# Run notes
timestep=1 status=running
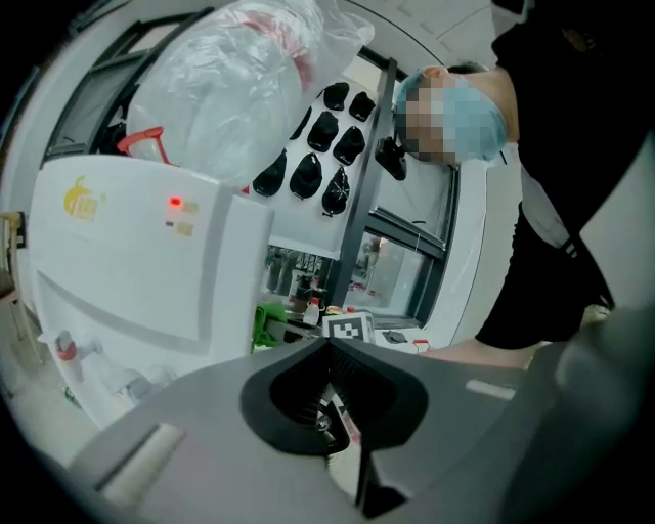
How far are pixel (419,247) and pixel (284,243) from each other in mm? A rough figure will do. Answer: The distance is about 888 millimetres.
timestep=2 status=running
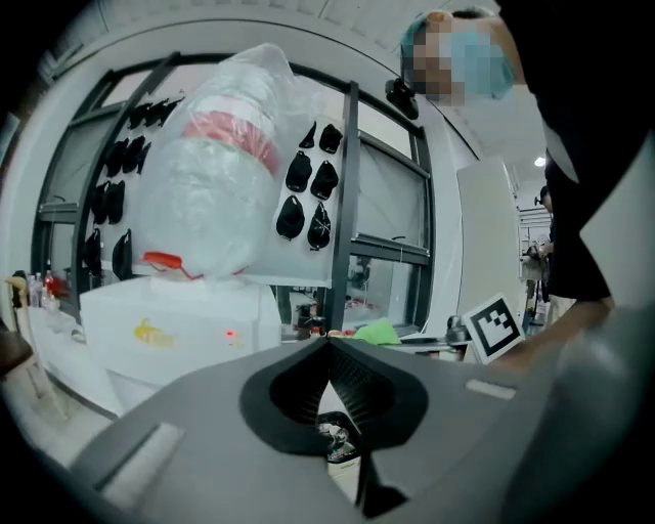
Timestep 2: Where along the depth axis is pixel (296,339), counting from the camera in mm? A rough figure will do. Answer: Around 898 millimetres.
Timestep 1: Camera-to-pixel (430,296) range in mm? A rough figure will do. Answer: About 1118 millimetres from the camera.
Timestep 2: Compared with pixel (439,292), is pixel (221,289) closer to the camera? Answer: Yes.
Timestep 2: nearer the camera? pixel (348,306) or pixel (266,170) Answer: Pixel (266,170) is nearer the lens.
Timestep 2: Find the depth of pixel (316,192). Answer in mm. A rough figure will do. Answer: It's about 867 millimetres away.
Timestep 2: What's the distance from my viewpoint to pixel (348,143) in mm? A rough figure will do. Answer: Maybe 876 millimetres.
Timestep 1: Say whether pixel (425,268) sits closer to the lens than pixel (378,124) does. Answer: No.
